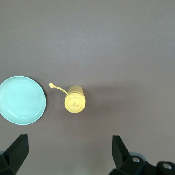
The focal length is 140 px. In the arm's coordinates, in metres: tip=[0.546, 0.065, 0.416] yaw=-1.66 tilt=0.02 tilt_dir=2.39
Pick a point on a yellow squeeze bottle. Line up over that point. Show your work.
Yellow squeeze bottle: pixel (74, 99)
Spot straight below the gripper: (77, 95)
Error right in the image ≈ -0.008 m
Error up in the image ≈ -0.008 m
Image right, in the arm's axes = (cos(yaw), sin(yaw)) = (cos(-1.66), sin(-1.66)) = (-0.089, -0.996)
Image up, in the arm's axes = (-sin(yaw), cos(yaw)) = (0.996, -0.089)
Move = error right × image right + error up × image up = -0.008 × (-0.089, -0.996) + (-0.008) × (0.996, -0.089) = (-0.007, 0.009) m
Target = tip + move = (0.546, 0.065) + (-0.007, 0.009) = (0.539, 0.074) m
Length of the move = √((-0.007)² + 0.009²) = 0.011 m
Lined up to begin with (within 0.02 m)? 0.011 < 0.02, so yes
